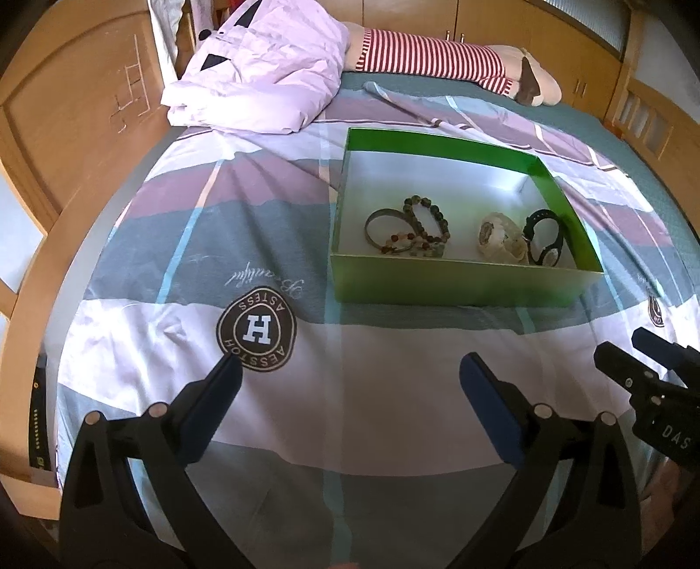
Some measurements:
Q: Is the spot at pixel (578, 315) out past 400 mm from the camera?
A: no
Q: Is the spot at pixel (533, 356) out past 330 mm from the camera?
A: no
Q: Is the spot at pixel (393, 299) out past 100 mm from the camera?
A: yes
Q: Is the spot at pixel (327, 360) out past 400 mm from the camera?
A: no
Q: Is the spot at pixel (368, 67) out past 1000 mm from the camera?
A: no
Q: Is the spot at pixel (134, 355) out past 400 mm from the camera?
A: no
